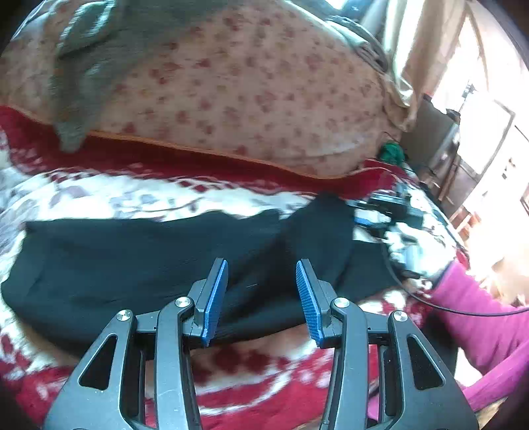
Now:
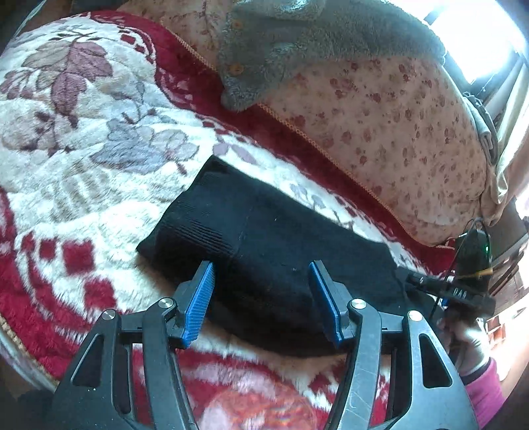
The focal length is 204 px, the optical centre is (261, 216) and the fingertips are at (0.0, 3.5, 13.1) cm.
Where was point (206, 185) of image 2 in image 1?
[25, 249]
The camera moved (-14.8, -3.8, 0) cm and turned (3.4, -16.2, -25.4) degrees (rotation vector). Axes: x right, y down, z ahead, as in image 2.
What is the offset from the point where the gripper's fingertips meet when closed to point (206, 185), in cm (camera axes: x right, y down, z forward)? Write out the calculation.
Match in image 1: (25, 249)
Lens distortion: too large to triangulate
Depth ≈ 15.3 cm
Right of the camera ≈ -4.3 cm
Down from the camera ≈ -2.5 cm
Offset = (right, down, depth) − fingertips = (-4.3, -2.5, 15.3) − (0.0, 3.5, 13.1) = (-4.3, -6.0, 2.2) cm
If I closed now, would that point be between the fingertips? no
